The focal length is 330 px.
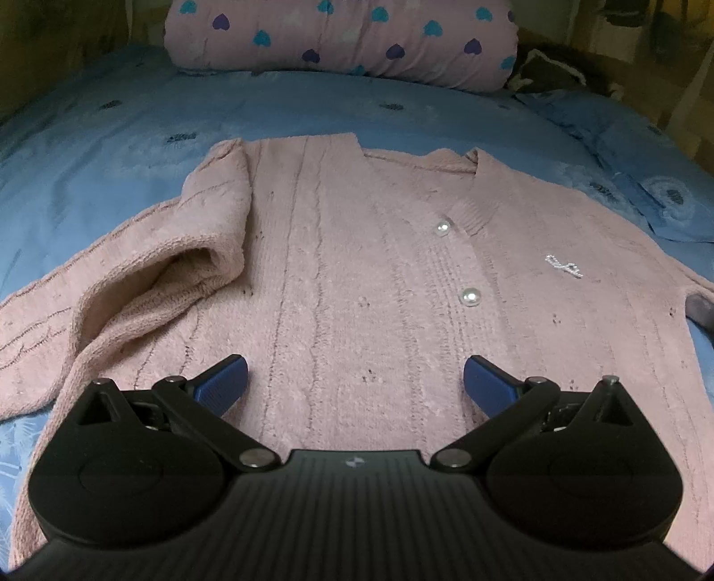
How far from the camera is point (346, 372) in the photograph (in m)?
0.154

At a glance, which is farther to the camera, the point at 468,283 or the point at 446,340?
the point at 468,283

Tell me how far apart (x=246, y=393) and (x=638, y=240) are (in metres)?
0.410

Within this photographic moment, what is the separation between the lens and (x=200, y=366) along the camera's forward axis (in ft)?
0.482

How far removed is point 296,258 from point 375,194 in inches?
4.02

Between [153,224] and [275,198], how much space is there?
99mm

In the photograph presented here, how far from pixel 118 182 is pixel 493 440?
1.213 feet

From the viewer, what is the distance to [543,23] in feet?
2.997

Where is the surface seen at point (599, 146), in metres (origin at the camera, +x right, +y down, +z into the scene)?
(0.507, -0.283, 0.525)

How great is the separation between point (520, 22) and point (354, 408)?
1509 mm

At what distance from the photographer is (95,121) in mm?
408

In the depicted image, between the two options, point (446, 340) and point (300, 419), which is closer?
point (300, 419)

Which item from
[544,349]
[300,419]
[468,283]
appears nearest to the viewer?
[300,419]

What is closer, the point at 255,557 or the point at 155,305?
the point at 255,557

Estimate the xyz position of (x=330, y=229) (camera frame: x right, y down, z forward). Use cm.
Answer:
(-2.1, -3.6, 23.4)

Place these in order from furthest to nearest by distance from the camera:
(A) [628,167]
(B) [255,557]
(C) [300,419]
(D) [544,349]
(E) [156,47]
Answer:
(E) [156,47], (A) [628,167], (D) [544,349], (C) [300,419], (B) [255,557]

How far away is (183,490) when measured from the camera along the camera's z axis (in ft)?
0.149

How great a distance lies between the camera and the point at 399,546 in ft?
0.125

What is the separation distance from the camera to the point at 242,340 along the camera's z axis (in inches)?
6.32

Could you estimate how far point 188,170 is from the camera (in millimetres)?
285

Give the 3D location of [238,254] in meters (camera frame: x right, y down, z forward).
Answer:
(-0.064, -0.014, 0.170)

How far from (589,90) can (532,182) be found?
0.965m

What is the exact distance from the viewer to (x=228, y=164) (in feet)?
0.830
